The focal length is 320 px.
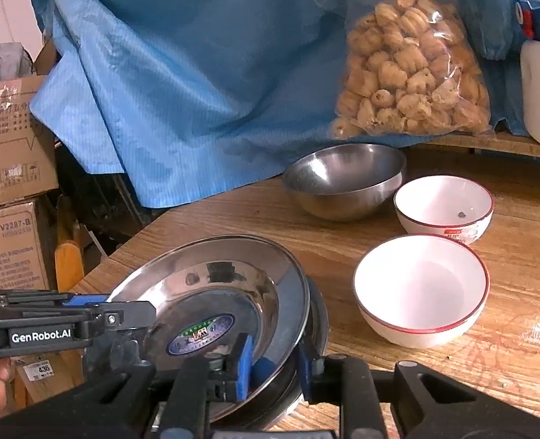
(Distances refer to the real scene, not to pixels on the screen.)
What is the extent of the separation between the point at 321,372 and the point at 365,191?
202 mm

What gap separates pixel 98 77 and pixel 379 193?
391 mm

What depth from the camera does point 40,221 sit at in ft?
1.441

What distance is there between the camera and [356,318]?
0.215m

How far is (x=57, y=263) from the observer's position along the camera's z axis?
1.361ft

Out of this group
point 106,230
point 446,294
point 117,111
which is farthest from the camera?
point 106,230

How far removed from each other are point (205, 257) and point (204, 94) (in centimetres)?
31.8

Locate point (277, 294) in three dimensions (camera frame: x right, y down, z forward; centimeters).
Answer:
(0.4, 4.0, 16.8)

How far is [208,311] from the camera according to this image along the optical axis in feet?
0.635

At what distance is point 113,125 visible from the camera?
0.405 m

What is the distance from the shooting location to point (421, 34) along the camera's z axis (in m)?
0.240

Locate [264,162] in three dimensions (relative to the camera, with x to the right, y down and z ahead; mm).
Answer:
(-7, -84, 469)

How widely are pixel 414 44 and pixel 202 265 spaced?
0.265 meters

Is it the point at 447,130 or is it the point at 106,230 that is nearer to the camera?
the point at 447,130

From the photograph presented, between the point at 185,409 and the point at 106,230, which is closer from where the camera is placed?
the point at 185,409

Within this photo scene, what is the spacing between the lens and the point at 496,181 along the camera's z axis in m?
0.309

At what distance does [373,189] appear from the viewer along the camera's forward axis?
0.871ft

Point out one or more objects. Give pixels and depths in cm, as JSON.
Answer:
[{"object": "round steel bowl", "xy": [344, 179], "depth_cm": 35.0}, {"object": "hanging blue cloth", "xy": [202, 70], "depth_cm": 43.7}]
